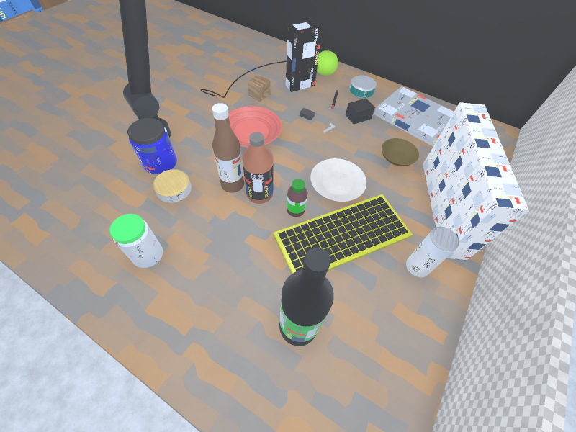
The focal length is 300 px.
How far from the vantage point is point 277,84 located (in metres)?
1.034

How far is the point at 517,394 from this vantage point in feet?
1.206

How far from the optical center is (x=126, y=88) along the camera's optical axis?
0.755 m

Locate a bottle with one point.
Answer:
[258, 170]

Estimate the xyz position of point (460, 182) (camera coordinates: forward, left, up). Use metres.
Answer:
(0.647, -0.368, 0.072)

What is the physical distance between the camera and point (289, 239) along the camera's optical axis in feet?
2.250

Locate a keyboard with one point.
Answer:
(343, 233)

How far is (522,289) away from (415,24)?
0.820m

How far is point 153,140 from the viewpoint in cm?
70.5

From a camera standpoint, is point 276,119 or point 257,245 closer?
point 257,245

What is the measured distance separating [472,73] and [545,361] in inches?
34.30

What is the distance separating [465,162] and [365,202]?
0.228 metres

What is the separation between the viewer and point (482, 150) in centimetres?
60.0

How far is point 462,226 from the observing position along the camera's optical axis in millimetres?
620

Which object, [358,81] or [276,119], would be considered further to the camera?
[358,81]

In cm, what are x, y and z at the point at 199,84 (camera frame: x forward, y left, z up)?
(101.4, 29.8, 44.0)

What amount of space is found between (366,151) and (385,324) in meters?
0.484

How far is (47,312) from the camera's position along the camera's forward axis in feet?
4.737

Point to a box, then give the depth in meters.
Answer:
(471, 181), 0.604 meters

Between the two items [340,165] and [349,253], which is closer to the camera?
[349,253]
